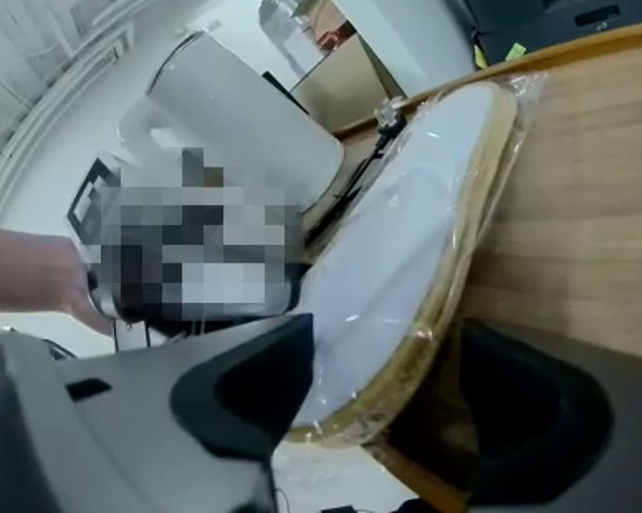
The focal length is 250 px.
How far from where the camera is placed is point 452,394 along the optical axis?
0.321 feet

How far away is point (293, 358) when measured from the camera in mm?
88

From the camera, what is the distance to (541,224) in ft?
0.299

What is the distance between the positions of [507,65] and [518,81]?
0.078ft

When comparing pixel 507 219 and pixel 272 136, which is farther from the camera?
pixel 272 136

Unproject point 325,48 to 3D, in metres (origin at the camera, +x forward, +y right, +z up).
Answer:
(0.960, -0.035, 0.974)

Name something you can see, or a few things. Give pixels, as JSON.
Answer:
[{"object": "slippers", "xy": [404, 249]}]

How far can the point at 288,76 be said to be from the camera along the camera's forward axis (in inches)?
108.68

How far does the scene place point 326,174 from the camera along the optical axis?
13.05 inches

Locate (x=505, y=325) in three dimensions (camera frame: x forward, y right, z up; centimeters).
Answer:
(9.2, 7.8, -3.4)

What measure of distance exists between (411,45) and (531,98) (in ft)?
1.701

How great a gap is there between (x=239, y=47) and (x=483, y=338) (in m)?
3.690

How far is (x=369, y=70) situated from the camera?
1.750ft

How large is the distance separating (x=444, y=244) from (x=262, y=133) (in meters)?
0.275

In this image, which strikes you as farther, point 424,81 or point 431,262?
point 424,81

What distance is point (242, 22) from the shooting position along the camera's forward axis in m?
2.389

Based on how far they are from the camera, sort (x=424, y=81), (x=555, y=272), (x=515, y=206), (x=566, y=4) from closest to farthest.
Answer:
(x=555, y=272) → (x=515, y=206) → (x=566, y=4) → (x=424, y=81)

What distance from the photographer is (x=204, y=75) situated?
0.240m
